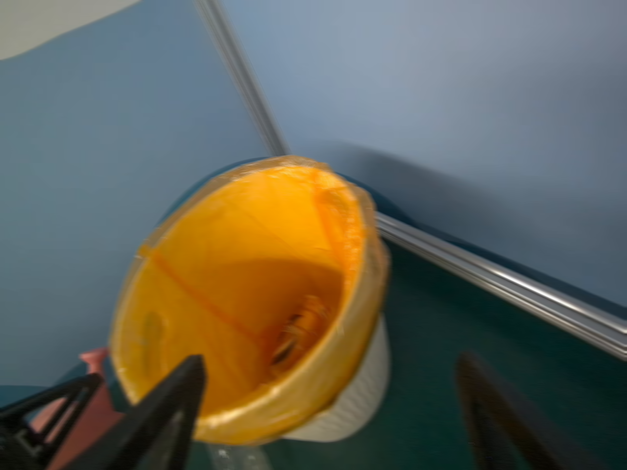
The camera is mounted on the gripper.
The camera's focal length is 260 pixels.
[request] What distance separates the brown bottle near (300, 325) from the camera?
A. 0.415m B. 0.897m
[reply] A.
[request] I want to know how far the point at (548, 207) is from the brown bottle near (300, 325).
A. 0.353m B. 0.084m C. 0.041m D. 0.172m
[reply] A.
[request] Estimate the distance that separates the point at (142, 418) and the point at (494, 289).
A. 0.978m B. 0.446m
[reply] B.
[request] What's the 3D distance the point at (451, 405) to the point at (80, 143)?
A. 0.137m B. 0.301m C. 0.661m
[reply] C.
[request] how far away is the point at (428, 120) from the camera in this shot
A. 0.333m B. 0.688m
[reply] A.
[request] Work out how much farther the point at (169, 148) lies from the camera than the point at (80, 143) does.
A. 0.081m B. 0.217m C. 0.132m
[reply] A.
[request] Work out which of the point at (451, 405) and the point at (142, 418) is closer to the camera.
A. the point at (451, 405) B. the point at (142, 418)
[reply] B.
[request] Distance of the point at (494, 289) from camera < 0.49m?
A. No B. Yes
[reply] B.
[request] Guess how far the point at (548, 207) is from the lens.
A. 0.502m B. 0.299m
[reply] B.
